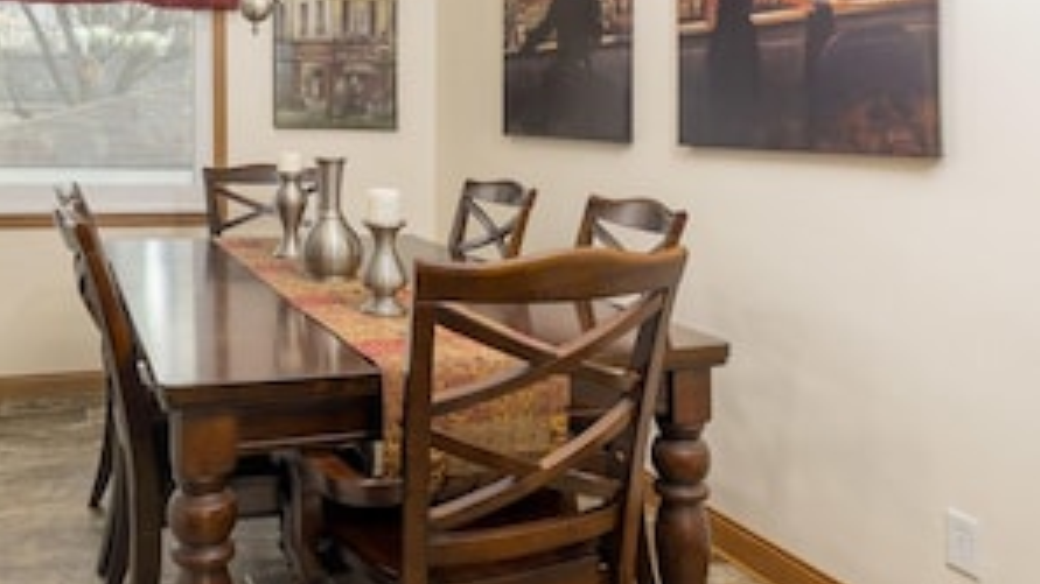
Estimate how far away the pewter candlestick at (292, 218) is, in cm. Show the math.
Edges: (299, 170), (287, 258)
Real size ≈ 25.7 cm
Size in the image = sqrt((299 - 287)^2 + (258 - 170)^2) = 89 px
Focal length ≈ 1000 px
Distance = focal length * real size / size in the image = 1000 * 25.7 / 89 = 288.8 cm
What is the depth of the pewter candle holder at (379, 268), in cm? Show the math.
Edges: (383, 223), (383, 316)
Real size ≈ 20.4 cm
Size in the image = 316 - 223 = 93 px
Distance = focal length * real size / size in the image = 1000 * 20.4 / 93 = 219.4 cm
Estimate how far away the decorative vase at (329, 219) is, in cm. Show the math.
Edges: (333, 157), (332, 279)
Real size ≈ 30.8 cm
Size in the image = sqrt((333 - 332)^2 + (279 - 157)^2) = 122 px
Distance = focal length * real size / size in the image = 1000 * 30.8 / 122 = 252.5 cm
